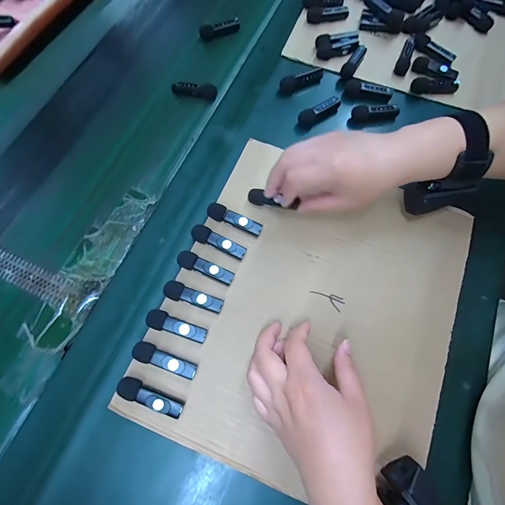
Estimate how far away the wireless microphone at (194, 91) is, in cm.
44.1
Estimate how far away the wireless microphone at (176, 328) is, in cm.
31.4
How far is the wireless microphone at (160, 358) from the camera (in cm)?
30.2
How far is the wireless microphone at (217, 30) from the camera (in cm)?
48.6
